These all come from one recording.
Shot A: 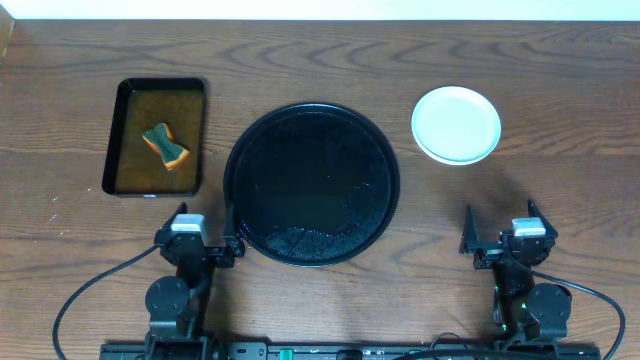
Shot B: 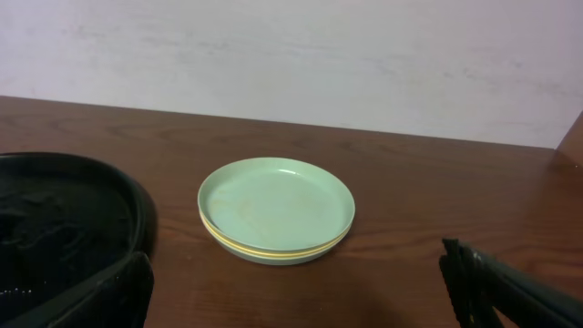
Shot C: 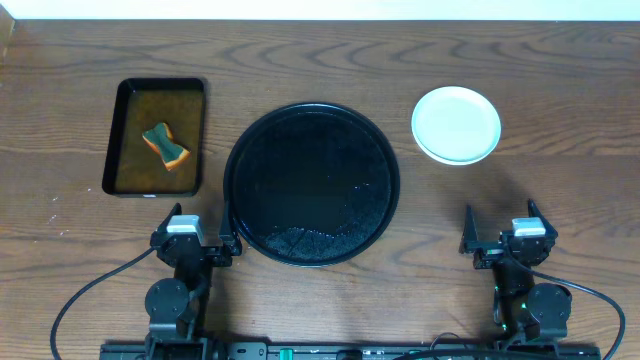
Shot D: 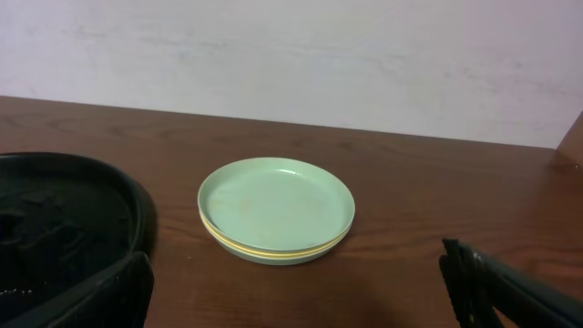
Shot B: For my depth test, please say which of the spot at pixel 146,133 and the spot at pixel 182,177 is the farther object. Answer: The spot at pixel 146,133.
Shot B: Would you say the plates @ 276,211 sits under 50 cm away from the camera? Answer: Yes.
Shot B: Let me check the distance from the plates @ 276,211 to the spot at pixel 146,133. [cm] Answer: 30.3 cm.
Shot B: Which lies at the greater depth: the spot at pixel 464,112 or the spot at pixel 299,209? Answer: The spot at pixel 464,112.
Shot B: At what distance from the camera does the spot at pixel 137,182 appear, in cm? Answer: 39.8 cm.
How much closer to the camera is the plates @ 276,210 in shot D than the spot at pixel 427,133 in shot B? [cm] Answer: 24.6 cm.
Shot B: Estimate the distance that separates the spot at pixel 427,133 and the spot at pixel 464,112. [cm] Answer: 7.7 cm.
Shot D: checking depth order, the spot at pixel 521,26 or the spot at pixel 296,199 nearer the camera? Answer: The spot at pixel 296,199.
